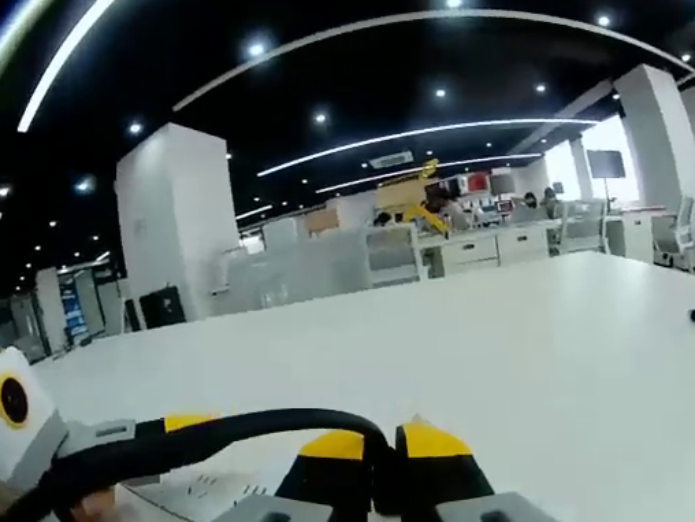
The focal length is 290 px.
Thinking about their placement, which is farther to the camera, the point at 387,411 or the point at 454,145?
the point at 454,145

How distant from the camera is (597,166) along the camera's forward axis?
7.659 feet

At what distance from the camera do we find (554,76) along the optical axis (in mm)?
2687

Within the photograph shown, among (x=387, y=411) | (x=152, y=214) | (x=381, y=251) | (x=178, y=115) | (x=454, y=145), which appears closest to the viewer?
(x=387, y=411)

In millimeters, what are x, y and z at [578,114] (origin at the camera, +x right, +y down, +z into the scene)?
(4277, -3017, 3723)

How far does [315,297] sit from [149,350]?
1.604 feet

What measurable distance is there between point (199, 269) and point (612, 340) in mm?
3012

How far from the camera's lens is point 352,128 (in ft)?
14.671

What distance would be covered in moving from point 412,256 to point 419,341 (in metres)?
1.707

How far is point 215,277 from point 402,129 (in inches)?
153.65

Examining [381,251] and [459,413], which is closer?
[459,413]

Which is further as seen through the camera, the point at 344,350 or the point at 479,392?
the point at 344,350

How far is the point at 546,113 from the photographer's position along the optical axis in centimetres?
395.4

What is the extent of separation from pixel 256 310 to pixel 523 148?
616.8cm

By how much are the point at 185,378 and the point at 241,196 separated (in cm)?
564.0

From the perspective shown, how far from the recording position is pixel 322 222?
9.516 feet

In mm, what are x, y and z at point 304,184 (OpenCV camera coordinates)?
(-845, -1473, 5402)

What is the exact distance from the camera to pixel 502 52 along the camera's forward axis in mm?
2425

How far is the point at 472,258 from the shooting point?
1.909 metres

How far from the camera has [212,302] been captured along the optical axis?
8.980 ft

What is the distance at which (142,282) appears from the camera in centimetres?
259.0

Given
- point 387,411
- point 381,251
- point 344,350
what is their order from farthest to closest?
point 381,251 → point 344,350 → point 387,411

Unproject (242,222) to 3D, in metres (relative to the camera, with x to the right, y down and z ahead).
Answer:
(-2.179, -0.814, 5.713)
